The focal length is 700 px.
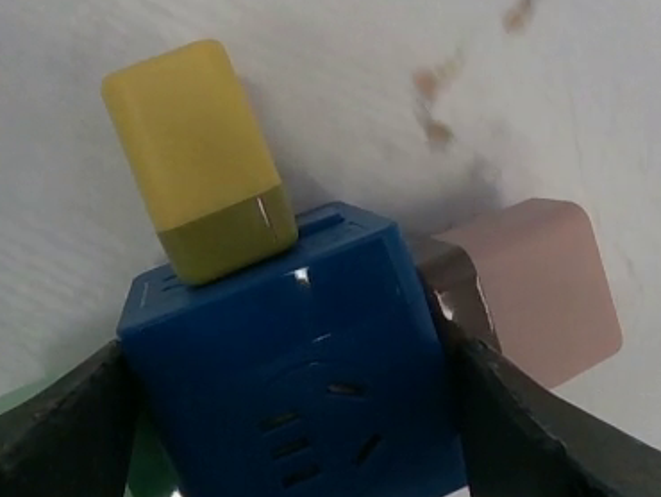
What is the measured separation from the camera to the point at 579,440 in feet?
0.293

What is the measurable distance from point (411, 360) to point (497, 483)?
0.107 ft

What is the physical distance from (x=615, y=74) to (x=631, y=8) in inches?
0.72

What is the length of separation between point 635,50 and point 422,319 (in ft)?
0.358

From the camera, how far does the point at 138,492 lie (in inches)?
5.65

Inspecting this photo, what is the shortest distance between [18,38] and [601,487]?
17.0 centimetres

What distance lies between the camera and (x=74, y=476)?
10.3cm

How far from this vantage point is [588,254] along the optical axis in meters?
0.155

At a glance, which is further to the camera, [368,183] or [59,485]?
[368,183]

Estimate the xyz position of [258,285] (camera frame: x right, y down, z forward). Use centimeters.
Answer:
(-1.3, 0.7, 12.9)

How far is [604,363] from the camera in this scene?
0.677 feet

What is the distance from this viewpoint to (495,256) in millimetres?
150

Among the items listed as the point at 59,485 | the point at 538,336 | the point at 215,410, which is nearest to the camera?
the point at 59,485

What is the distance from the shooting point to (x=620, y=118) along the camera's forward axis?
0.193 metres

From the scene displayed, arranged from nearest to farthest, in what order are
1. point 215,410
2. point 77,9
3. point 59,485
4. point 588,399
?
point 59,485 → point 215,410 → point 77,9 → point 588,399

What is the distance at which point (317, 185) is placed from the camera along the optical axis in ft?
0.623

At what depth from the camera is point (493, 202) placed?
0.639 ft

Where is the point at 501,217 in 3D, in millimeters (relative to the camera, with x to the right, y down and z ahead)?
(41, -8, 168)

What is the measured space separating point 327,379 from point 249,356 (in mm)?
16

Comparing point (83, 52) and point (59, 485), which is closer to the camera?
point (59, 485)

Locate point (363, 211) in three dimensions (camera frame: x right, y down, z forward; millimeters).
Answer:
(8, -8, 158)

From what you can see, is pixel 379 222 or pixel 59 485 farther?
pixel 379 222

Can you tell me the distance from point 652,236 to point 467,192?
5.7 cm
